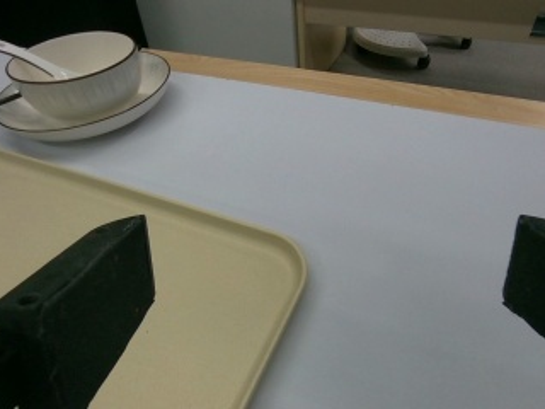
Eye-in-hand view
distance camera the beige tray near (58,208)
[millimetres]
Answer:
305 millimetres.
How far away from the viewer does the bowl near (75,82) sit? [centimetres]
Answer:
32.1 centimetres.
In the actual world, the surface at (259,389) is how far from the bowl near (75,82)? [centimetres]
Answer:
28.5 centimetres.
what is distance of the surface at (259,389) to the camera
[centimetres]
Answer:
19.1 centimetres.
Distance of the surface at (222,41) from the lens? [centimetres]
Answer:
152.1 centimetres.
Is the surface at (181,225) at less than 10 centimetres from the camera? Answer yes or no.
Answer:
No.
